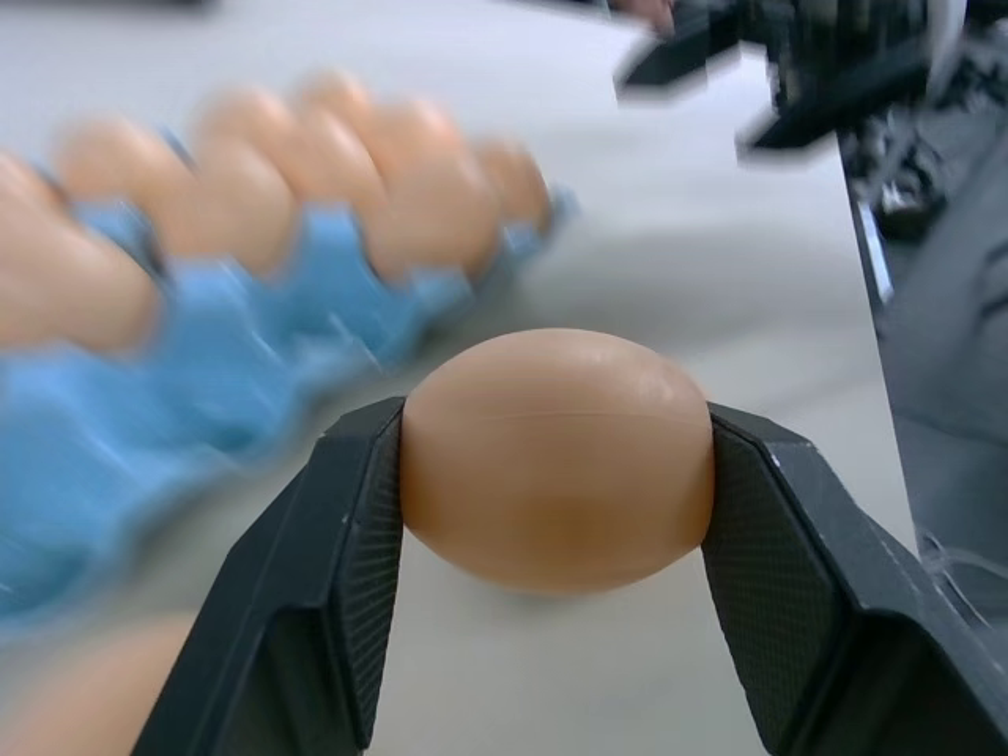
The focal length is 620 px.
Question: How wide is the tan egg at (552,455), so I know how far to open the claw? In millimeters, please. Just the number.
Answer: 45

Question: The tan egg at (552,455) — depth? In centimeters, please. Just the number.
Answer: 8.3

